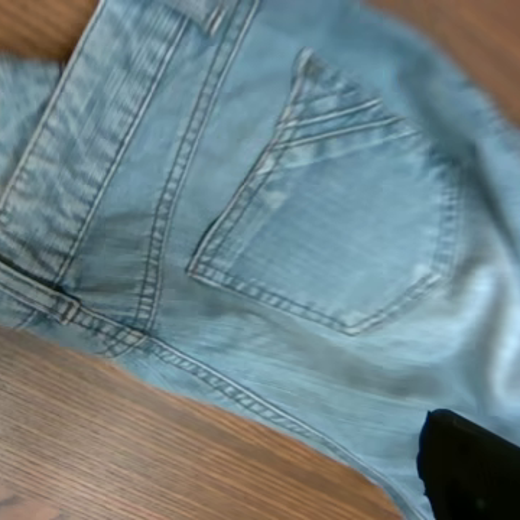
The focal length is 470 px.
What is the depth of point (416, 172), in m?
0.276
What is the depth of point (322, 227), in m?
0.274
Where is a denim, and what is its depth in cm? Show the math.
Position in the image: (270, 218)
Endpoints: (248, 416), (422, 38)
Span in pixels = √((422 - 248)² + (416 - 38)²) = 416 px
Actual span ≈ 24.3 cm
Depth = focal length × actual span / span in pixels = 470 × 24.3 / 416 = 27.5 cm
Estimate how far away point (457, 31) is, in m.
0.271
